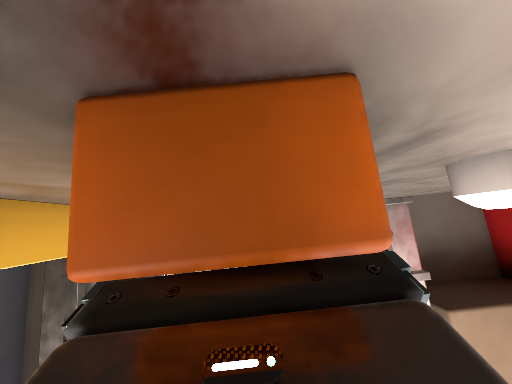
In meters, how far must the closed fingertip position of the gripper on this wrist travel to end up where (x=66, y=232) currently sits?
0.19

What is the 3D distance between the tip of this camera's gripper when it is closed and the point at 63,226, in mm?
187

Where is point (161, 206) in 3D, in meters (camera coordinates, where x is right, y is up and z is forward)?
(-0.023, -0.003, 0.045)

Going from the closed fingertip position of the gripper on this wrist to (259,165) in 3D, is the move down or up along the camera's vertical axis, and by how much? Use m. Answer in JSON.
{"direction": "up", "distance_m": 0.026}

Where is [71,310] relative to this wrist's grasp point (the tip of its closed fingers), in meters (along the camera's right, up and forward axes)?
(-0.899, -0.562, 0.759)

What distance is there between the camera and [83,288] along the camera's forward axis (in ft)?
3.18

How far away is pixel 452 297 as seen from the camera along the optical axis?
45.70 inches

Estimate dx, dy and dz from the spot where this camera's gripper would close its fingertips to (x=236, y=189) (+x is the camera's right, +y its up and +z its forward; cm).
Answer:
(0.1, 2.0, -11.7)

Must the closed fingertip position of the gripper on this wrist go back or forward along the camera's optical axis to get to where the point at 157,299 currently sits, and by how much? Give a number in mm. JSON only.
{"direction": "back", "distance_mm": 99}

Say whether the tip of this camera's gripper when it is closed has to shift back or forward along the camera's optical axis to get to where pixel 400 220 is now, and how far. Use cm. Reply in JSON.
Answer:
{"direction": "forward", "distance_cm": 86.0}

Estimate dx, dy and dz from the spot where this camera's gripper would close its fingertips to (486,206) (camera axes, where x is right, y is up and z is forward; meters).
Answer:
(0.224, 0.006, 0.015)

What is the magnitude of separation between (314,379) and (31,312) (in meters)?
2.27

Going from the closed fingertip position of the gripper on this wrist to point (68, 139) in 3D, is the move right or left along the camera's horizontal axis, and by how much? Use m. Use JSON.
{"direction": "left", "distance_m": 0.068}

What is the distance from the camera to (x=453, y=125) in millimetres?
99

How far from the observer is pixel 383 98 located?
6.8cm

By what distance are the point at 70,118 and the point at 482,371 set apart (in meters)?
0.13

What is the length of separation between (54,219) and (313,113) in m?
0.25

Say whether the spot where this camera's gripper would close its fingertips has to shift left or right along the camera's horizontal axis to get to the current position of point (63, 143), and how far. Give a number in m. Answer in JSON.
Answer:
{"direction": "left", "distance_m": 0.072}

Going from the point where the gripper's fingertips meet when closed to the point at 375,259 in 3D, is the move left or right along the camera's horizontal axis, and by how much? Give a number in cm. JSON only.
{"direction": "right", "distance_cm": 5.1}

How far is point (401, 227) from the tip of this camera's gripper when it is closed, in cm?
117.9
